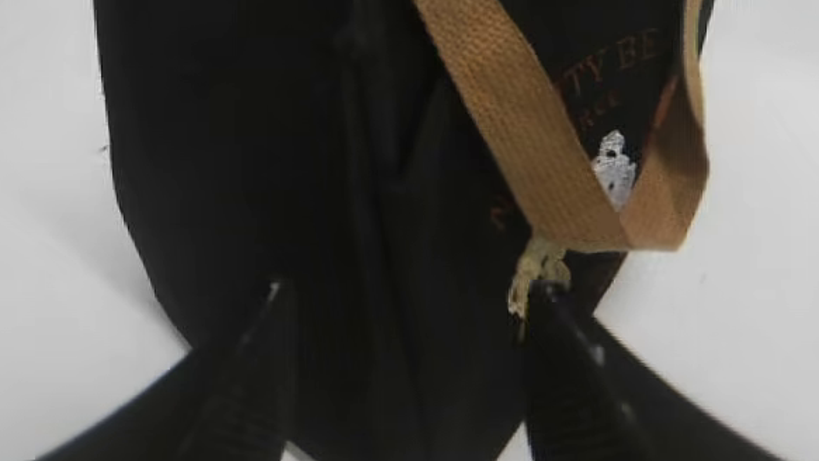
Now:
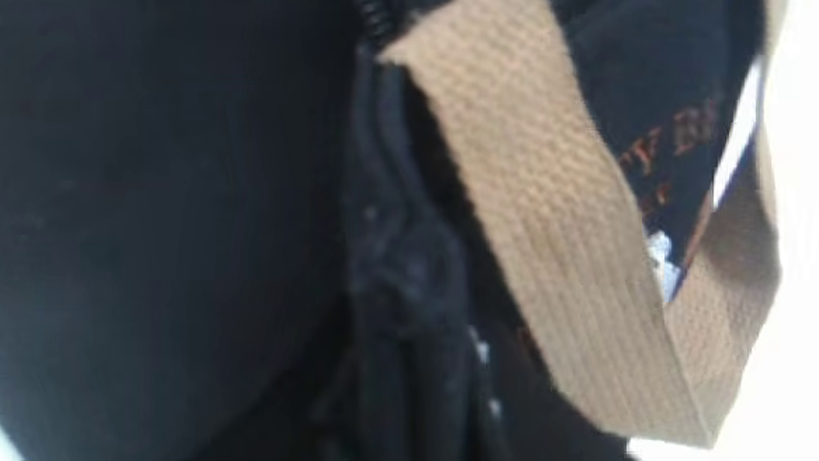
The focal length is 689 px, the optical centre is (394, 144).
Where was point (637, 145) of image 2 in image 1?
[588, 59]
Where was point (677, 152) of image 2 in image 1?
[622, 67]
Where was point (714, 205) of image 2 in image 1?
[662, 118]
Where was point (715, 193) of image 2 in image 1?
[662, 108]
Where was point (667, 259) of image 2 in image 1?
[623, 152]
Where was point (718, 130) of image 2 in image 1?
[653, 53]
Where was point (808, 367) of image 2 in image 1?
[765, 260]
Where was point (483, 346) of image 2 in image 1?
on the gripper
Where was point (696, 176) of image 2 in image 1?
[640, 89]
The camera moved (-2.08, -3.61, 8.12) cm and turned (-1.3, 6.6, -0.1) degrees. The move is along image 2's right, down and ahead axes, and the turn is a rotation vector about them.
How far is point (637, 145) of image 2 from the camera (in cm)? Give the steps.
Same point in image 1: (588, 59)
Lens distortion: small
Without the rotation = (588, 59) rotated by (1.3, -6.6, 0.1) degrees = (505, 46)
Disparity in x = 505 - 637 = -132 px
Pixels from centre = 505 - 394 = 111 px
Depth = (focal length * move right - pixels from centre * move ahead) / disparity = (689 * (-2.08) - 111 * 8.12) / (-132) = (-1433.12 - 901.32) / (-132) = -2334.44 / (-132) = 17.7 cm
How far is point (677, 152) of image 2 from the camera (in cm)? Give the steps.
Same point in image 1: (622, 67)
Lens distortion: small
Without the rotation = (622, 67) rotated by (1.3, -6.6, 0.1) degrees = (537, 54)
Disparity in x = 537 - 677 = -140 px
Pixels from centre = 537 - 394 = 143 px
Depth = (focal length * move right - pixels from centre * move ahead) / disparity = (689 * (-2.08) - 143 * 8.12) / (-140) = (-1433.12 - 1161.16) / (-140) = -2594.28 / (-140) = 18.5 cm
